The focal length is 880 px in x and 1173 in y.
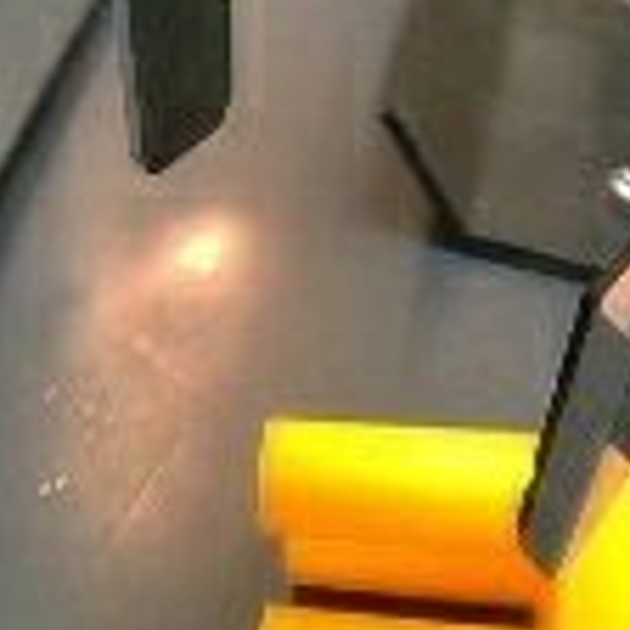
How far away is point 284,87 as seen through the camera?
32.3cm

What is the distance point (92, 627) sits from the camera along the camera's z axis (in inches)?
8.40

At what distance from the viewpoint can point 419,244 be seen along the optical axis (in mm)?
281

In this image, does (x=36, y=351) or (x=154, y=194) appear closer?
(x=36, y=351)

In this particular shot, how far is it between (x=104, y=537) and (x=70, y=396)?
0.039 meters

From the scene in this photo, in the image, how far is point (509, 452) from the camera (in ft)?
0.574

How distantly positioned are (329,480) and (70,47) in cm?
19.9

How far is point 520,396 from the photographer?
0.819 ft

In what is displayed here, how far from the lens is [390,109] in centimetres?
25.7

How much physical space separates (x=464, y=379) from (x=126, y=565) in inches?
4.02

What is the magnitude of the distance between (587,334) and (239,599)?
5.21 inches

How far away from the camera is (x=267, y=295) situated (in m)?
0.271

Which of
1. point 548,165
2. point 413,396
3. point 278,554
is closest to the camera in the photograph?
point 278,554

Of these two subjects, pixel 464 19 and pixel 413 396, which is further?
pixel 464 19

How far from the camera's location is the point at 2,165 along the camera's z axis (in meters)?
0.289

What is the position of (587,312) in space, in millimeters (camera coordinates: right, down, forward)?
(33, 0, 108)

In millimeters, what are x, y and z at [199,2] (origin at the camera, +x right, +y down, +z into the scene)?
(-19, -37, 148)

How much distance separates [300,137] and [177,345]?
7.9cm

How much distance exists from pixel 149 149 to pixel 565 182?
17.0 centimetres

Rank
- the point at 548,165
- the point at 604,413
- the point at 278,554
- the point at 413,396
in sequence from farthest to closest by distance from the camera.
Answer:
the point at 548,165 > the point at 413,396 > the point at 278,554 > the point at 604,413

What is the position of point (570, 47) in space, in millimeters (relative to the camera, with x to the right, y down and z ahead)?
(89, -69, 319)

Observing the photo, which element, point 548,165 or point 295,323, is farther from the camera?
point 548,165

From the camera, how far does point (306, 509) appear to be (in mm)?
179
